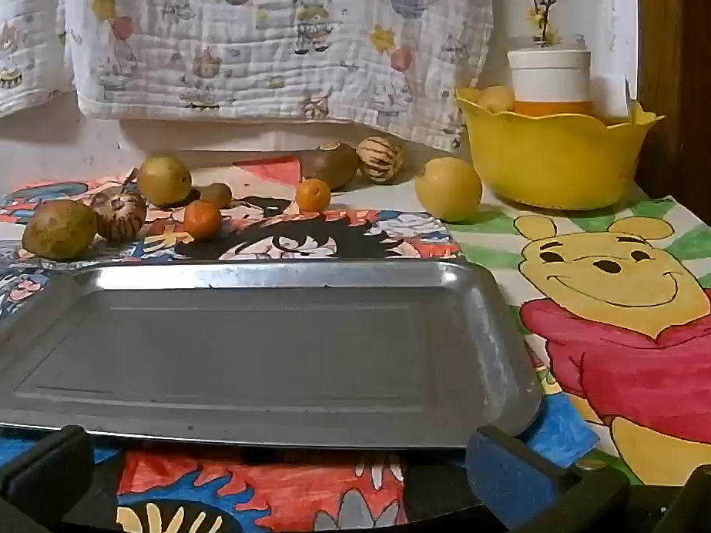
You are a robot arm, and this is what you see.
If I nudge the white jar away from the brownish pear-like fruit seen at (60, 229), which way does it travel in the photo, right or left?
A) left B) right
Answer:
B
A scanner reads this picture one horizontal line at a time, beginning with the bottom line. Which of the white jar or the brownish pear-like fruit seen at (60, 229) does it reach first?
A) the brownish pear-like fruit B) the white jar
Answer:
A
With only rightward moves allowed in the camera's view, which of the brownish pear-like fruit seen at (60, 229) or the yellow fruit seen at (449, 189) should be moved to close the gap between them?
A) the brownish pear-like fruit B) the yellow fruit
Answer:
A
